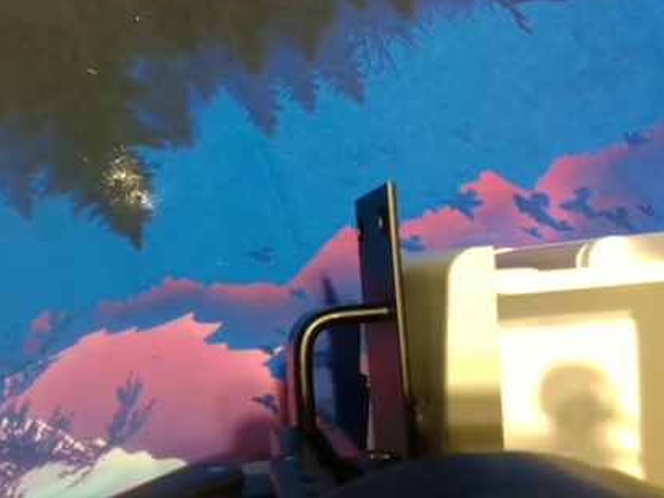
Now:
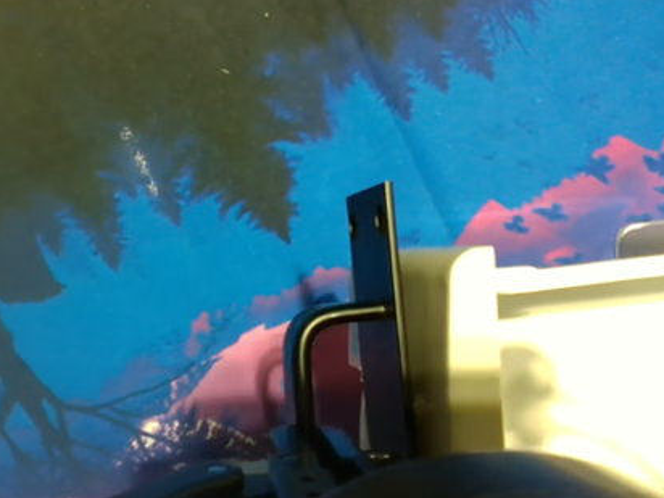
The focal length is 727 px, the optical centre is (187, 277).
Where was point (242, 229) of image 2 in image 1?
[94, 231]
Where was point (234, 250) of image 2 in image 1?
[83, 251]
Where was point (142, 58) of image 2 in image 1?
[9, 51]
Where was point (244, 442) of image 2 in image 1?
[73, 447]
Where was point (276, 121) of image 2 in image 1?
[138, 126]
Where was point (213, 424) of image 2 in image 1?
[43, 425]
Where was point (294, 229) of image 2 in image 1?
[146, 236]
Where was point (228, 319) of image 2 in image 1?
[69, 321]
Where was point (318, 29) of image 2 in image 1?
[188, 38]
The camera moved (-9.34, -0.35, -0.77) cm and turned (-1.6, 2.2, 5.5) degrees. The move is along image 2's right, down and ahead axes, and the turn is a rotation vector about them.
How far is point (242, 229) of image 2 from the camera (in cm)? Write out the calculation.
In image 1: (94, 231)
Lens distortion: small
Corrected for the turn = (94, 231) rotated by (1.6, -2.2, -5.5) degrees = (60, 221)
Disparity in x = 60 − 242 = -182 px
Pixels from centre = 60 − 187 = -127 px
Depth = (focal length × move right − pixels from centre × move ahead) / disparity = (727 × (-9.34) − (-127) × (-0.77)) / (-182) = (-6790.18 − 97.79) / (-182) = -6887.97 / (-182) = 37.8 cm
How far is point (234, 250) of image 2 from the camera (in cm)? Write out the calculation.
In image 1: (83, 251)
Lens distortion: small
Corrected for the turn = (83, 251) rotated by (1.6, -2.2, -5.5) degrees = (51, 242)
Disparity in x = 51 − 234 = -183 px
Pixels from centre = 51 − 187 = -136 px
Depth = (focal length × move right − pixels from centre × move ahead) / disparity = (727 × (-9.34) − (-136) × (-0.77)) / (-183) = (-6790.18 − 104.72) / (-183) = -6894.9 / (-183) = 37.7 cm
